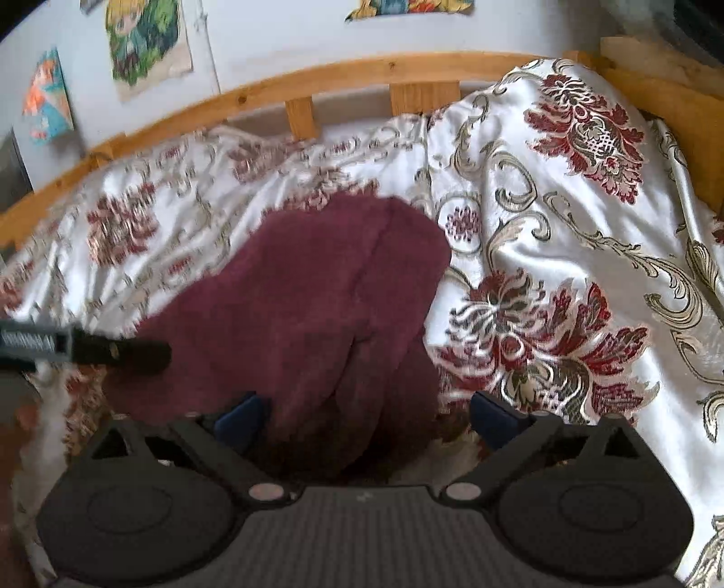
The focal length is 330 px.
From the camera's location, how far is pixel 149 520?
0.04 metres

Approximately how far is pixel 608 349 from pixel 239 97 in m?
0.67

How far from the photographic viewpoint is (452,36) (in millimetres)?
428

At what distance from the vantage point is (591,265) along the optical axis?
193mm

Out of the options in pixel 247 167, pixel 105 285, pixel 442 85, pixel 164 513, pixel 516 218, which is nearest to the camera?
pixel 164 513

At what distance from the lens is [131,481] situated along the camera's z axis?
50 millimetres

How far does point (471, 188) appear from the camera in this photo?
316 mm

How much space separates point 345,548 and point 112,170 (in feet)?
2.34

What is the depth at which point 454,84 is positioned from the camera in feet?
1.45

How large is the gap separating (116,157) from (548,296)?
0.90m

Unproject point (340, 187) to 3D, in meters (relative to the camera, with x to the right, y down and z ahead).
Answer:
(-0.031, -0.148, 0.373)

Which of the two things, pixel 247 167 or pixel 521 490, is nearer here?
pixel 521 490

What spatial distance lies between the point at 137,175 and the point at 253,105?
25.2 cm

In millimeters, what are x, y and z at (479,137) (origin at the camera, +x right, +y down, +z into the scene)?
(130, -203, 332)

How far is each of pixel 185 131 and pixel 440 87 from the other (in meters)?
0.51

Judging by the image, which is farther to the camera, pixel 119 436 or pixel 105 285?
pixel 105 285

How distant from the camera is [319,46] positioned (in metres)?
0.48

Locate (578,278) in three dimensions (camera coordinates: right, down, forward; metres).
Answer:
(0.136, -0.023, 0.184)

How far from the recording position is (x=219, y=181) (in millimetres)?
513

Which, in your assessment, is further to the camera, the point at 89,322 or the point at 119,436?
the point at 89,322

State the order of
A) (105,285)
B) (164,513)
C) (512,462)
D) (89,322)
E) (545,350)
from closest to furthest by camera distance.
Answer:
1. (164,513)
2. (512,462)
3. (545,350)
4. (89,322)
5. (105,285)

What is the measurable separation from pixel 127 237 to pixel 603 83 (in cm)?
72.7

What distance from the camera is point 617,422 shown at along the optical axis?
0.242 feet
